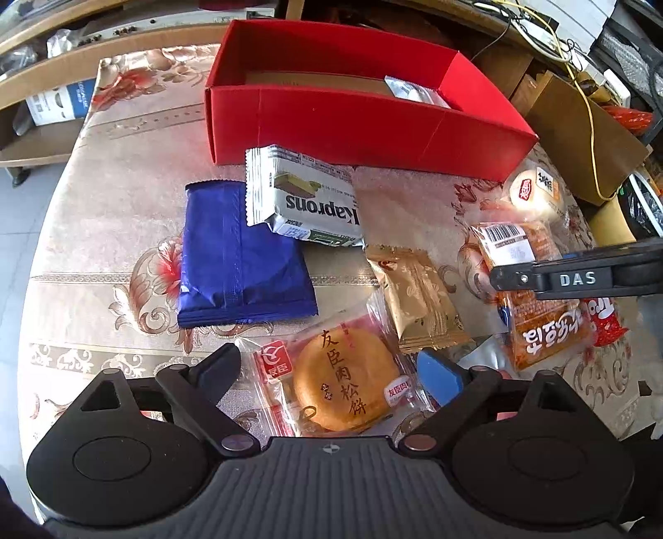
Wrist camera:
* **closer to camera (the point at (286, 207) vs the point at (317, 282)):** The point at (286, 207).
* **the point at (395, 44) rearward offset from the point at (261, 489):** 10 inches.
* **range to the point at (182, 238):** 7 inches.
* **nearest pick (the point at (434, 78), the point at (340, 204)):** The point at (340, 204).
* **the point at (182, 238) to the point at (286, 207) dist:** 3 inches.
